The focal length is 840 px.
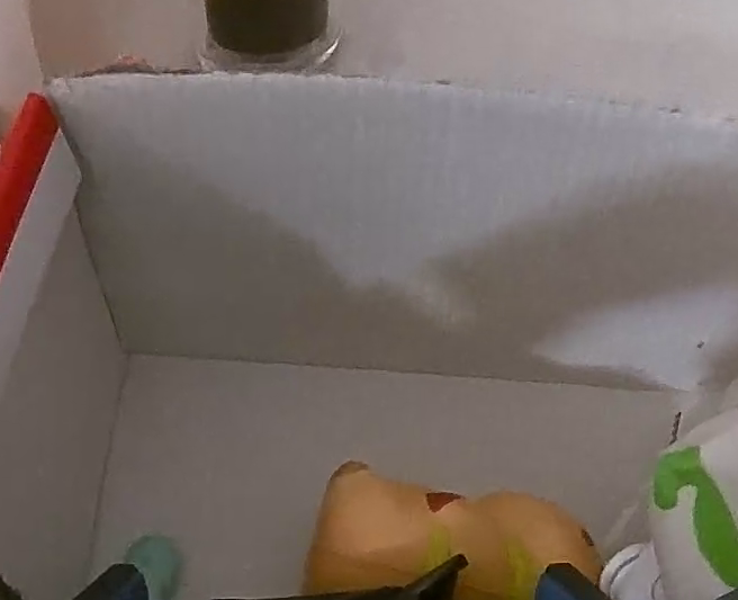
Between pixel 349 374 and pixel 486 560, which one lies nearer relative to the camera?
pixel 486 560

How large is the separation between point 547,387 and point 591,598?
0.149 metres

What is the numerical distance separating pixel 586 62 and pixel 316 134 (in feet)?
0.719

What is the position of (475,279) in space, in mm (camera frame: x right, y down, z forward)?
(29, -6, 232)

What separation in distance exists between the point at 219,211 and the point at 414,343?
7.5cm

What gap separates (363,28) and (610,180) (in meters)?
0.214

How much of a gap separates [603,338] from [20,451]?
0.164 metres

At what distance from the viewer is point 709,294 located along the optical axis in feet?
0.726

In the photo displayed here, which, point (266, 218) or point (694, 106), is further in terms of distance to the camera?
point (694, 106)

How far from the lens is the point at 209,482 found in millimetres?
239

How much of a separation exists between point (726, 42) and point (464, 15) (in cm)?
13.7

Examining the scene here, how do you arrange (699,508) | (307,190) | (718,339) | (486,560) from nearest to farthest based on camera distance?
1. (699,508)
2. (486,560)
3. (307,190)
4. (718,339)

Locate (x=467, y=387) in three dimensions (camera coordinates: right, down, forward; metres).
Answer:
(0.031, 0.027, 0.262)

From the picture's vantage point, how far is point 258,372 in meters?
0.263

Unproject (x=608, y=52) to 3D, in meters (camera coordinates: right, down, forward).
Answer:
(0.113, -0.119, 0.379)

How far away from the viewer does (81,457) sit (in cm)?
21.8

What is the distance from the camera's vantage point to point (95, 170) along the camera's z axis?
20.2cm

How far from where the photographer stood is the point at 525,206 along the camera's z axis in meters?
0.209

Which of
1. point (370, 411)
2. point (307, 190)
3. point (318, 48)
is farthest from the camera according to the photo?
point (318, 48)

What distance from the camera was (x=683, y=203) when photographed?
19.9cm

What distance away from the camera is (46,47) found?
0.894ft

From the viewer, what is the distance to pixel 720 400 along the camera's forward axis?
25.6 cm

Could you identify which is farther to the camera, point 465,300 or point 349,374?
point 349,374
